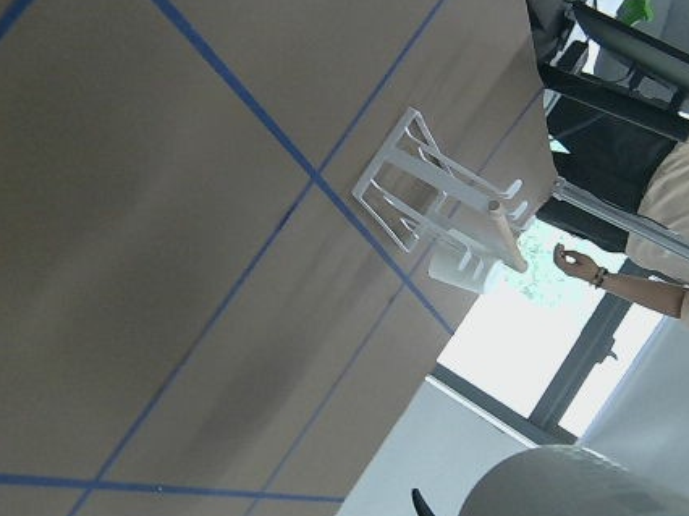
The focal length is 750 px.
Input: Work out how much farther the spot at column 300, row 476 lies from the camera than the spot at column 36, row 287 does. Use centimetres.
Output: about 63.2 centimetres
Input: Range to the spot at column 97, row 169 (centimetres)?
Output: about 59.4 centimetres
Input: Distance from camera: which is greater, the spot at column 366, row 321 or the spot at column 88, row 193?
Output: the spot at column 366, row 321
Input: Find the distance between the spot at column 524, row 125 and the camera. Use centimetres.
Output: about 127.8 centimetres
Input: camera to the spot at column 346, row 403 distance pls
Use centimetres.
Output: about 124.3 centimetres
Input: Can you estimate how far the spot at column 97, row 169 is from the spot at column 36, row 287 (centimetres)?
Output: about 10.4 centimetres
Input: What distance separates the spot at column 524, row 125 from the spot at column 300, row 476 (centimetres)?
Output: about 70.1 centimetres
